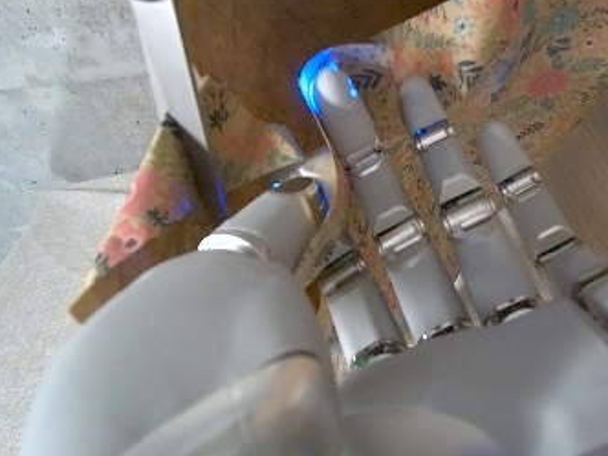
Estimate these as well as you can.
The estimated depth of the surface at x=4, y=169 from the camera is 37 inches.
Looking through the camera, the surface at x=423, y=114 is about 5 inches away.
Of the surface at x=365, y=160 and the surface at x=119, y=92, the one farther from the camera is the surface at x=119, y=92.
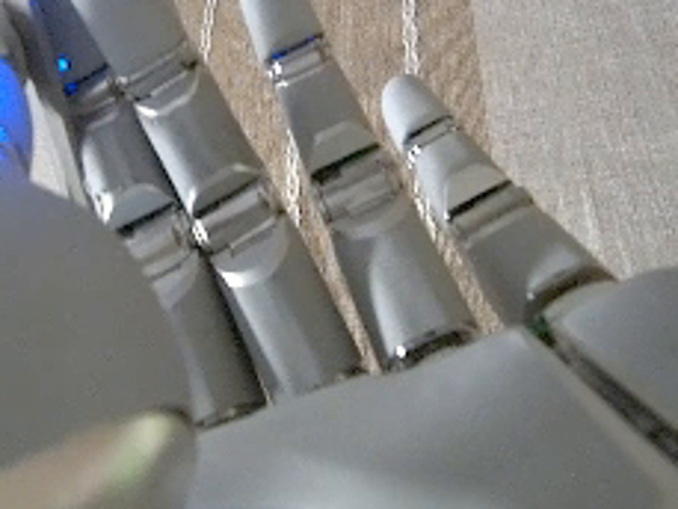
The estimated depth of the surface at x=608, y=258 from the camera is 18 inches.
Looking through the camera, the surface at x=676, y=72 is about 20 inches away.
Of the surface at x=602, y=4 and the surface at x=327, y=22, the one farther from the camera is the surface at x=327, y=22.
